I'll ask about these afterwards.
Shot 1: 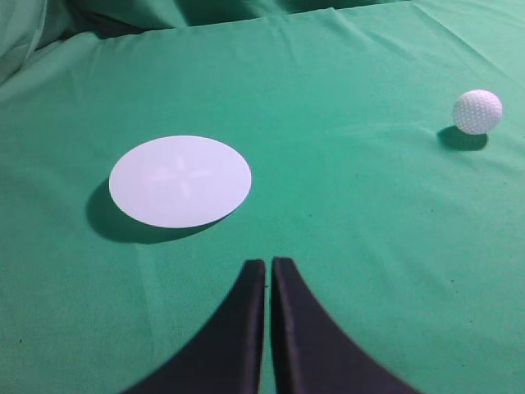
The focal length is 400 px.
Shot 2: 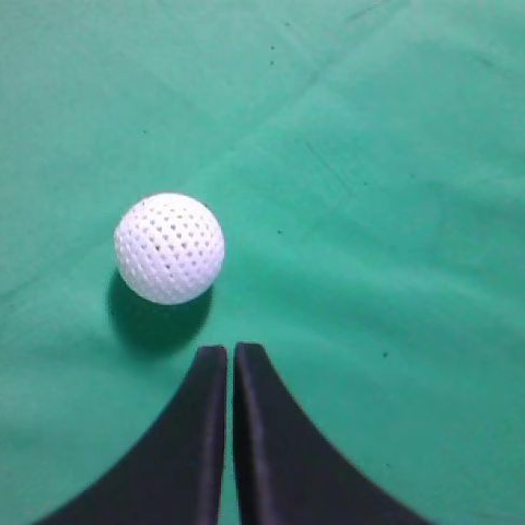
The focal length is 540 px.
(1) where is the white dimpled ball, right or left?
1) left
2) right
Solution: 1
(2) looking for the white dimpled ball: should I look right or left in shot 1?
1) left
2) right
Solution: 2
